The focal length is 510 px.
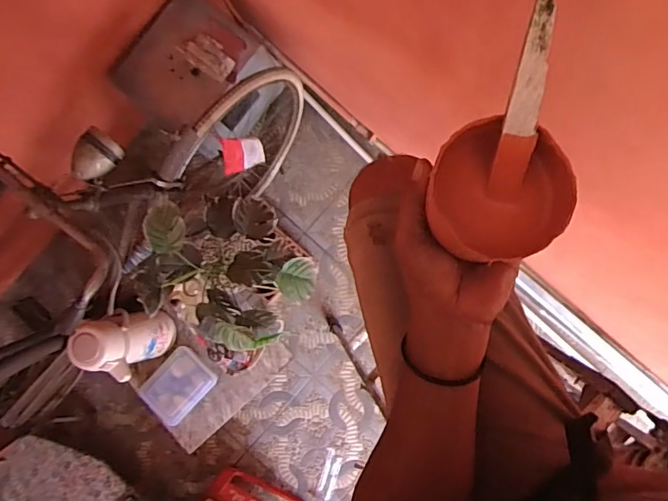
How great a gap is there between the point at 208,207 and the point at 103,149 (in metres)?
0.343

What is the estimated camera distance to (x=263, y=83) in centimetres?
157.2

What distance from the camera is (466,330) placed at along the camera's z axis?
15.87 inches

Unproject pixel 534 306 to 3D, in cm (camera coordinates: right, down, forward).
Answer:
(78.1, 21.8, 194.5)

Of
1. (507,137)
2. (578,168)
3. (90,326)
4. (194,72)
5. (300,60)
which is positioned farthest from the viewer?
(300,60)

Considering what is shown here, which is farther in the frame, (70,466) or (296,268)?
(70,466)

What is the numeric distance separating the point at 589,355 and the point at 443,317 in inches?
68.61

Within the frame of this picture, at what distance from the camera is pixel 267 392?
1.991m

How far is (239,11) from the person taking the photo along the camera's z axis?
191.2cm

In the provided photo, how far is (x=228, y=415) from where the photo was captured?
1730 millimetres

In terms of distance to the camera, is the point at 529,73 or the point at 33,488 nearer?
the point at 529,73

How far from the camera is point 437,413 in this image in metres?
0.434

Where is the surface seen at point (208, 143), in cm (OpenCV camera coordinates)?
(-43.2, -36.8, 178.1)

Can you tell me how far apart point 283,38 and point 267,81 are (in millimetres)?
385

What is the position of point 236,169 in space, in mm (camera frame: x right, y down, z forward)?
(-292, -244, 1552)

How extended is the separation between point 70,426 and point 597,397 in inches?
77.10

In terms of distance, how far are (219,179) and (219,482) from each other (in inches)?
44.12

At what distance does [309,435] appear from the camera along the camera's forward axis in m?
1.988

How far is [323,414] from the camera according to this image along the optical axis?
200.0cm

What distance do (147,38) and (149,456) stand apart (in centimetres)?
155.4

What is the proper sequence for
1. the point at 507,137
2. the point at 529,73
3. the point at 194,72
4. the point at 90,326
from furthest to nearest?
the point at 194,72
the point at 90,326
the point at 507,137
the point at 529,73

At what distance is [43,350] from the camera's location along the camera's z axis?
5.120 ft

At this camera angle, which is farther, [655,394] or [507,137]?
[655,394]
